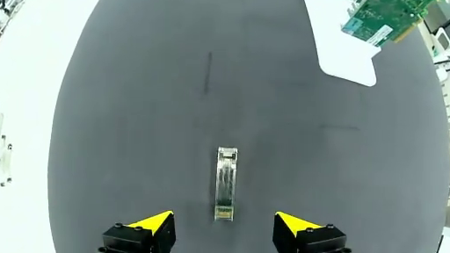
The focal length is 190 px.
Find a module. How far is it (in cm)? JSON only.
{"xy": [226, 184], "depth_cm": 14.3}
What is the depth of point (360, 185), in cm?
14.8
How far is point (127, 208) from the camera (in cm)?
13.7
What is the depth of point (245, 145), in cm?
14.8
